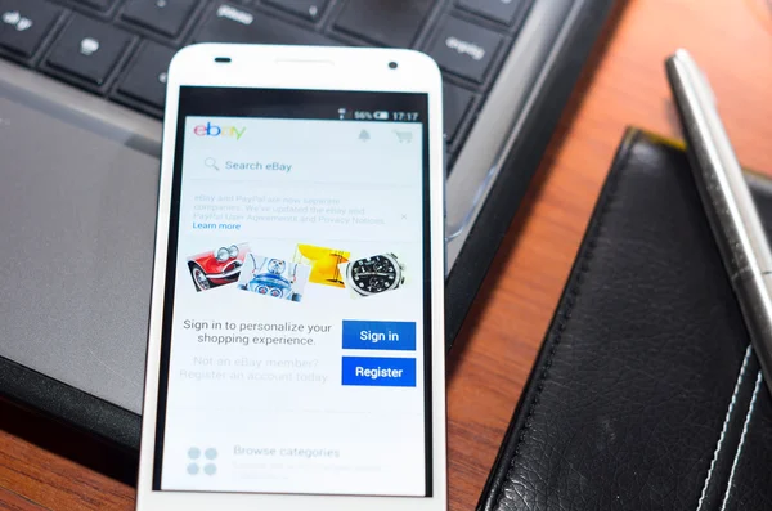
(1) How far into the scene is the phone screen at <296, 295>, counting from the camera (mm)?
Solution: 293
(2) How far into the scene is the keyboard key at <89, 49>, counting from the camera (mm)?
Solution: 308
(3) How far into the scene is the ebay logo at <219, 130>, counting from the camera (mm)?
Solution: 305
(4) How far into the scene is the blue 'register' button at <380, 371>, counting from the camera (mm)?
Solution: 289
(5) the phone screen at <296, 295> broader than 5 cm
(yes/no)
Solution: yes
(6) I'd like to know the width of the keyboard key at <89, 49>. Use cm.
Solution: 1.8
